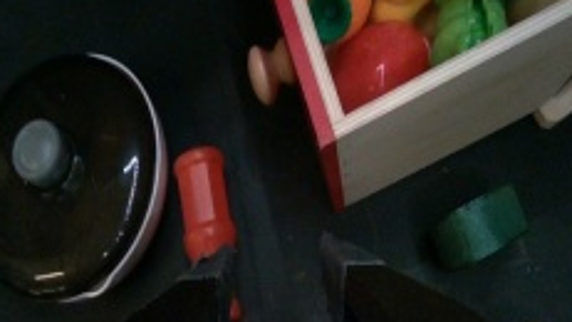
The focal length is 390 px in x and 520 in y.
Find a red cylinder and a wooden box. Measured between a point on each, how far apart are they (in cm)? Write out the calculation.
Red cylinder: pixel (199, 172), depth ~ 22.3 cm
Wooden box: pixel (506, 78), depth ~ 16.6 cm
Difference in the image plane ~ 14.3 cm
Depth difference = 22.3 - 16.6 = 5.7 cm
Distance = sqrt(difference in the image plane**2 + depth difference**2) = sqrt(14.3**2 + 5.7**2) = 15.4 cm
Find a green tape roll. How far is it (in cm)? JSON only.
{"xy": [486, 224], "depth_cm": 18.6}
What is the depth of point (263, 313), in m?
0.23
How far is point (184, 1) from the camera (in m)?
0.29
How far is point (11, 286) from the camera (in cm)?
21.5
